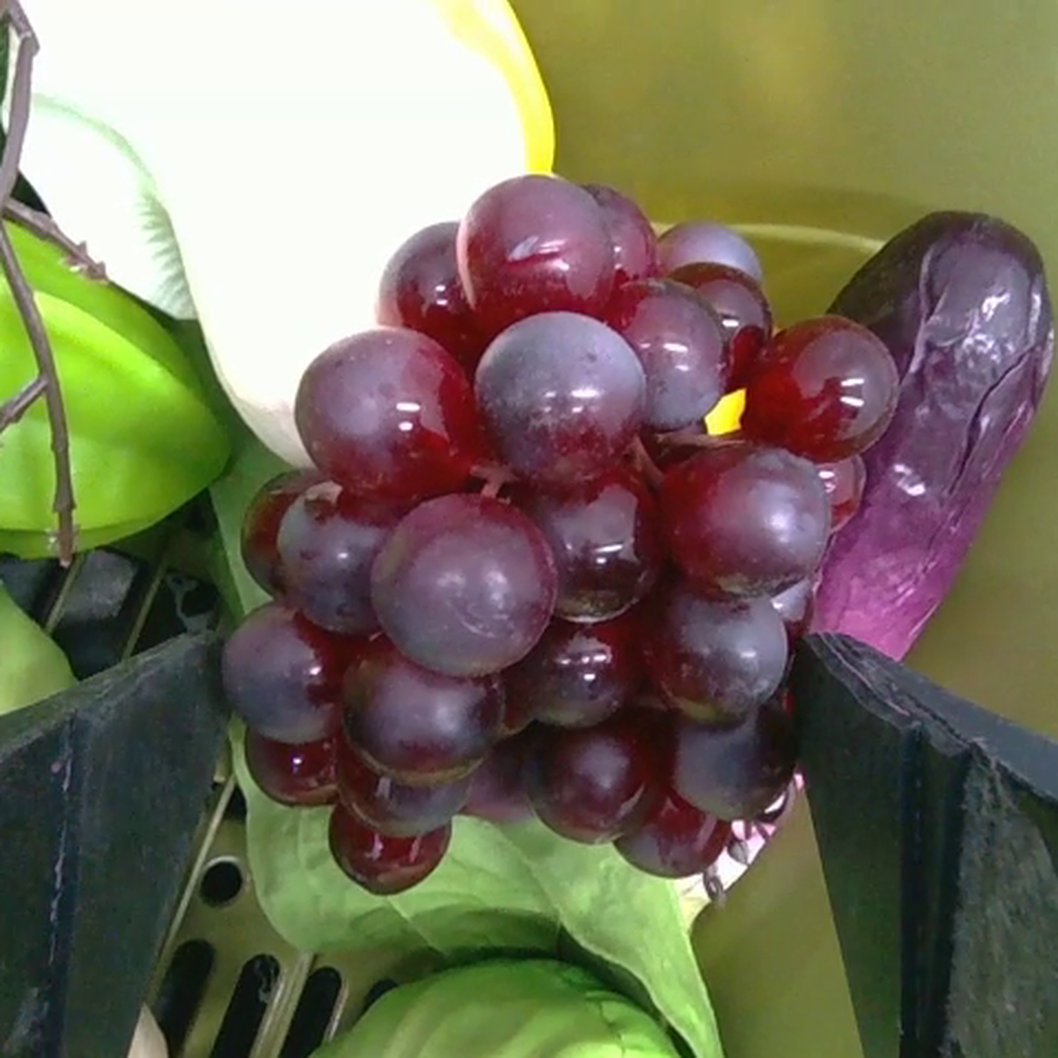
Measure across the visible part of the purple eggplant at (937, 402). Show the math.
Physical size ≈ 7.8 cm
Opposite edges: (925, 624), (948, 212)
Size in pixels = √((948 − 925)² + (624 − 212)²) = 413 px
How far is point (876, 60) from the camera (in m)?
0.16
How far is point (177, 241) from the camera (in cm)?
13.9
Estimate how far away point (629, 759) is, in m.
0.14
